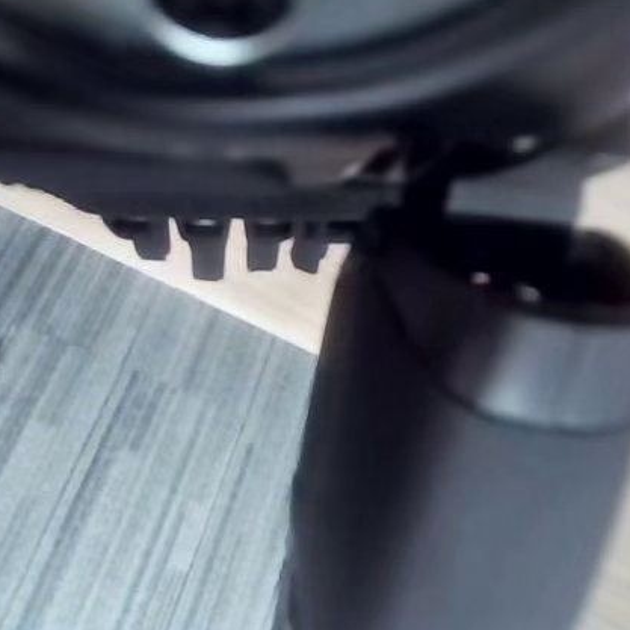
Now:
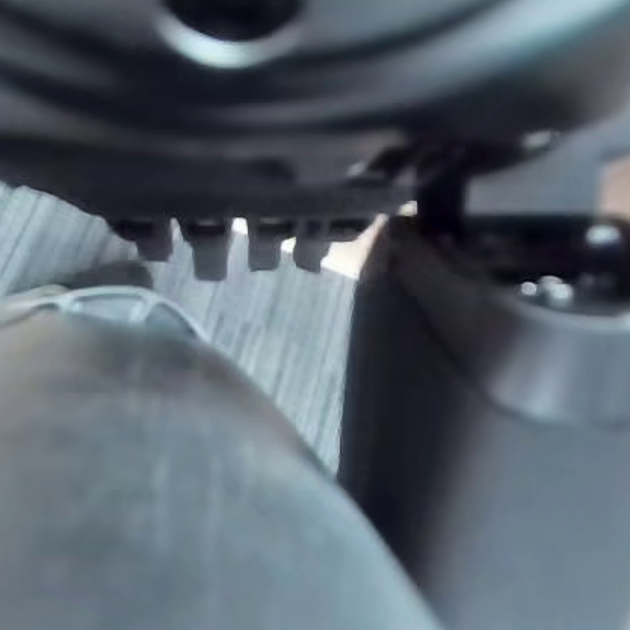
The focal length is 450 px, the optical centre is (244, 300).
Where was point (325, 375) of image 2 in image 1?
[243, 441]
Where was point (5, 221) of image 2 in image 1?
out of view
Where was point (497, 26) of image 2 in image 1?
moved
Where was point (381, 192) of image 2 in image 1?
on the gripper
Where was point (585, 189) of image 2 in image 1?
moved
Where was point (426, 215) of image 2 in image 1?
on the gripper
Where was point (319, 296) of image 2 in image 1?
[246, 356]
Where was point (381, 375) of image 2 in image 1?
on the gripper
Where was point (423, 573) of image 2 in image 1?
on the gripper
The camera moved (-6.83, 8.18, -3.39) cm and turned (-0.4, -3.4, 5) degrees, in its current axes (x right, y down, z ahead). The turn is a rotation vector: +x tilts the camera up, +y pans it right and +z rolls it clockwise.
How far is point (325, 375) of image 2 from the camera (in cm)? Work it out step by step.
Same point in image 1: (243, 441)
Lens distortion: small
Without the rotation = (243, 441) rotated by (0.4, 3.4, -5) degrees = (282, 436)
Shift in y = 436 − 375 = 61 px
Pixels from centre = 436 − 300 = 136 px
Depth = (focal length × move down − pixels from centre × move ahead) ÷ shift = (450 × 8.18 − 136 × (-3.39)) ÷ 61 = (3681 − (-461.04)) ÷ 61 = 4142.04 ÷ 61 = 67.9 cm
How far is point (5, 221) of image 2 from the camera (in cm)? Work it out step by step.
Same point in image 1: out of view, so can't triangulate
Depth by eye ≈ 59.1 cm
